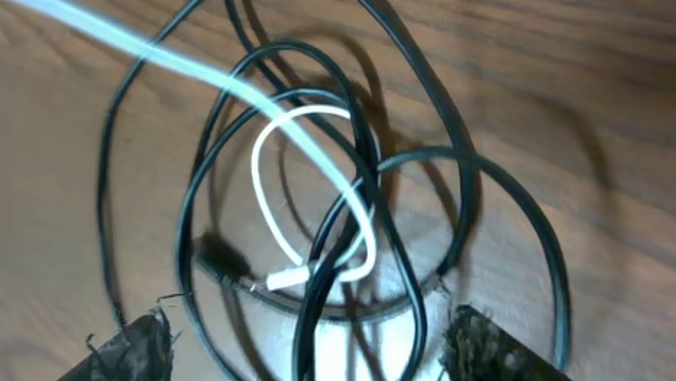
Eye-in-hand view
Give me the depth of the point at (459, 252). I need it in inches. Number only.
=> 7.5
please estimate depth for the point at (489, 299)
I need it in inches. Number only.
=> 7.3
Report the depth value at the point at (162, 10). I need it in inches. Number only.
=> 10.0
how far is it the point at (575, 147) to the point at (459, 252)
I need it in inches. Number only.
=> 2.2
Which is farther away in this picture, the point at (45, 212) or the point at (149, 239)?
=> point at (45, 212)
